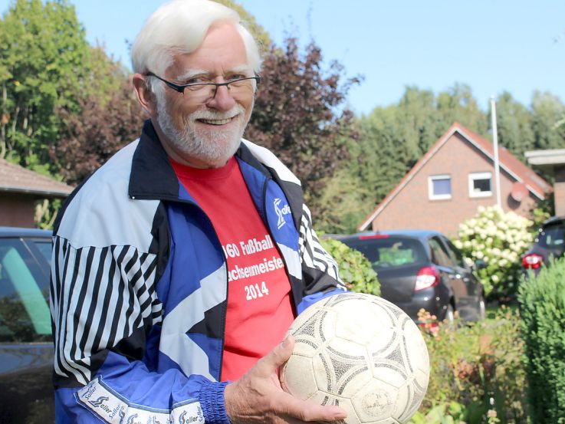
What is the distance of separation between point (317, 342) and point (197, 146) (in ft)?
2.23

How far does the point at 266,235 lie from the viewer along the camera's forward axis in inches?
87.6

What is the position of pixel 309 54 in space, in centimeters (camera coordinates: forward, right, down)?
(1779, 65, -383)

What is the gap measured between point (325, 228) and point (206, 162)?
20.8 meters

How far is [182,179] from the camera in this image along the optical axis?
2.17 meters

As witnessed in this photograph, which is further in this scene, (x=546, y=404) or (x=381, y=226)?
(x=381, y=226)

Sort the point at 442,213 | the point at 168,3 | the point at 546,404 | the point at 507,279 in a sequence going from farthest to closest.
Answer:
the point at 442,213
the point at 507,279
the point at 546,404
the point at 168,3

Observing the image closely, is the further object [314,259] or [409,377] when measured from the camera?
[314,259]

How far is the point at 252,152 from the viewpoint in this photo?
2461 mm

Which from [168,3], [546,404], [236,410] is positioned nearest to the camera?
[236,410]

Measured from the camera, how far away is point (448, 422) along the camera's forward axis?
4.29 m

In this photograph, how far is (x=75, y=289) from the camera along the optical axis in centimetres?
179

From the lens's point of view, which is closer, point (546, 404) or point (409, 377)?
point (409, 377)

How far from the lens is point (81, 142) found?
1950cm

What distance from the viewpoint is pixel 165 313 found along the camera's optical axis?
193cm

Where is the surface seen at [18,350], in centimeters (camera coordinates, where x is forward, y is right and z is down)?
(330, -119, 62)

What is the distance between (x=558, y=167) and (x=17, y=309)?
56.9 feet

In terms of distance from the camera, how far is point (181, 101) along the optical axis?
6.76 ft

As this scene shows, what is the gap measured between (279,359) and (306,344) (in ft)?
0.40

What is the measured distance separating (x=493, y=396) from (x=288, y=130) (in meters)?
13.3

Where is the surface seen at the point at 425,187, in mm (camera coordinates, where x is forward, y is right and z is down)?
(38070, 7487, -1282)

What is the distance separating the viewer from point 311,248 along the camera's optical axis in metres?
2.42

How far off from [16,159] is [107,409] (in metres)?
46.1
